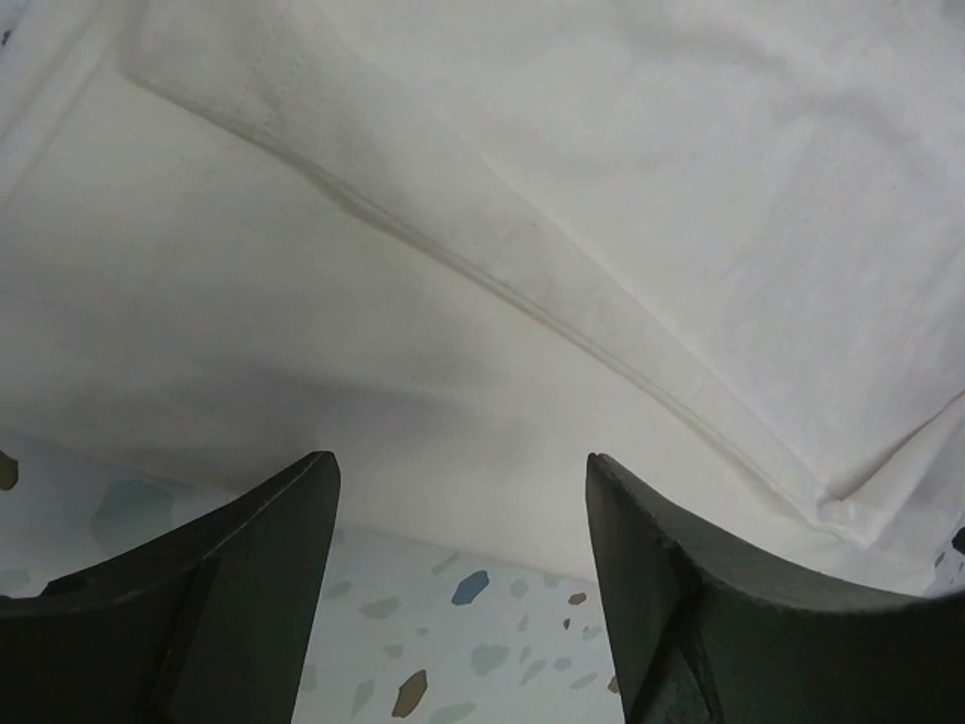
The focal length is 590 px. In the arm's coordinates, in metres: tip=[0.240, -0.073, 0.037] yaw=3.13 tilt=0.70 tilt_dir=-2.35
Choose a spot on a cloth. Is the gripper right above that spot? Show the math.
Cloth: pixel (219, 308)
Spot straight below the gripper: (410, 418)
Gap right in the picture ≈ -0.046 m
Gap up in the picture ≈ 0.039 m
Picture right, in the arm's axes = (cos(yaw), sin(yaw)) = (cos(3.13), sin(3.13)) = (-1.000, 0.012)
Picture up, in the arm's axes = (-sin(yaw), cos(yaw)) = (-0.012, -1.000)
Move = gap right × picture right + gap up × picture up = -0.046 × (-1.000, 0.012) + 0.039 × (-0.012, -1.000) = (0.046, -0.040) m
Goal = tip + move = (0.240, -0.073) + (0.046, -0.040) = (0.286, -0.113) m
Length of the move = √(0.046² + (-0.040)²) = 0.061 m
Lined up (within 0.02 m)? 0.061 ≥ 0.02, so no
